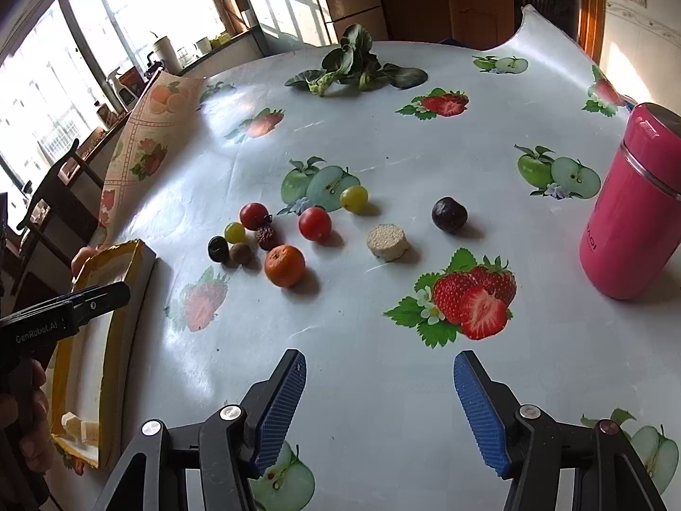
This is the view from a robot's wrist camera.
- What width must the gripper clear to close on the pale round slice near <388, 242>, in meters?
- 0.030 m
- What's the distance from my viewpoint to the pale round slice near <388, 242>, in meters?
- 0.222 m
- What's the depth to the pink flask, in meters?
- 0.142 m
